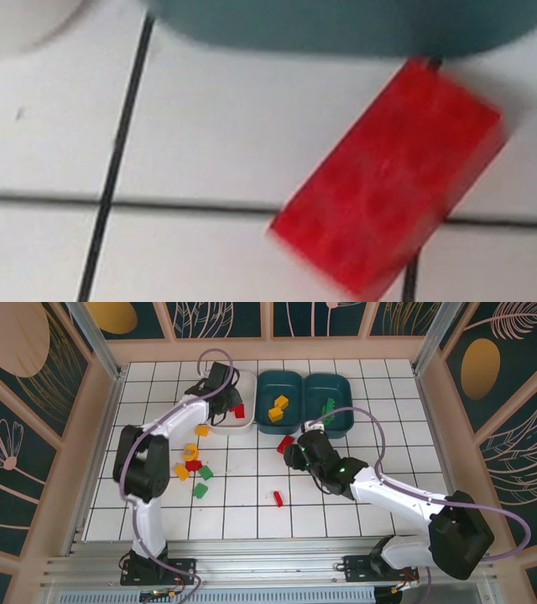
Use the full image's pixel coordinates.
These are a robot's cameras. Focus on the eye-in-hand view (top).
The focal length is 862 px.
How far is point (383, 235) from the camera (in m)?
0.223
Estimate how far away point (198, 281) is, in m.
0.254
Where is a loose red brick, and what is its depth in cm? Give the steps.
Pixel: (387, 181)
Endpoints: (316, 270), (468, 87)
Size in the image = sqrt((468 - 316)^2 + (270 - 87)^2) = 238 px
Real size: about 6.3 cm
Depth = focal length * real size / size in the image = 862 * 6.3 / 238 = 22.8 cm
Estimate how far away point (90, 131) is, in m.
0.285
